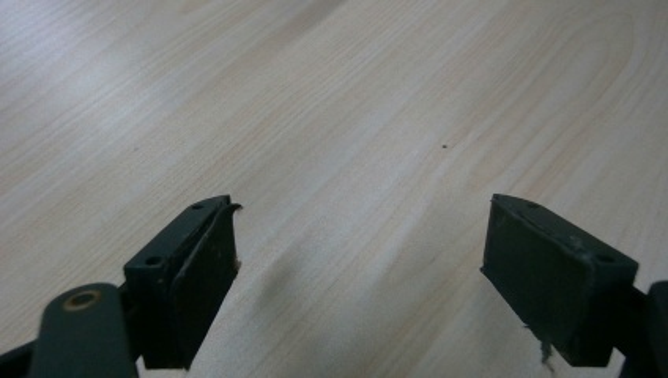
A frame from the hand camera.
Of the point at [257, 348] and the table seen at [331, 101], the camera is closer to the point at [257, 348].
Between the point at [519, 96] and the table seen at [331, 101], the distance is 82 mm.
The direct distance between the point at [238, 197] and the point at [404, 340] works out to 82 mm.
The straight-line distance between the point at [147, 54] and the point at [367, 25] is 114 mm.
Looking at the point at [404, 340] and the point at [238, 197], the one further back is the point at [238, 197].
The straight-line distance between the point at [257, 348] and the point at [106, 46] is 173 mm.
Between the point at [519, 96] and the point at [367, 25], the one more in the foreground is the point at [519, 96].
